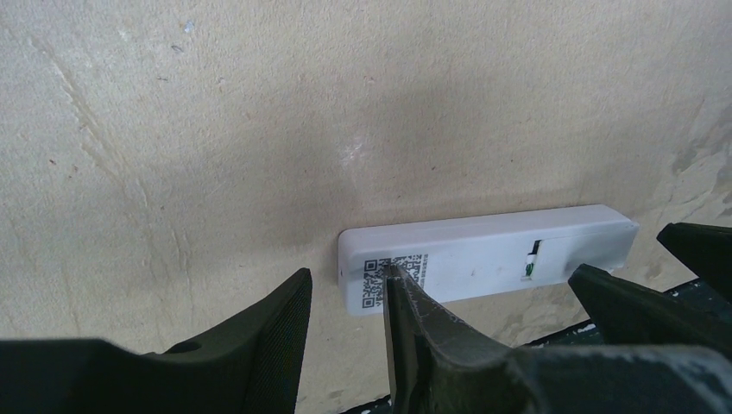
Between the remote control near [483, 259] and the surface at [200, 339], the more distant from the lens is the remote control near [483, 259].
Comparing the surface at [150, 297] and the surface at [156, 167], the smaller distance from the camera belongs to the surface at [156, 167].
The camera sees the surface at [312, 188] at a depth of 0.154 m.
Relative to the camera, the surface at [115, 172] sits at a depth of 0.131 m.
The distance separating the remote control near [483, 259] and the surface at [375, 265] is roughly 0.052 m.
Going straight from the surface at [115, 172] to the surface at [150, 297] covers 0.057 m.
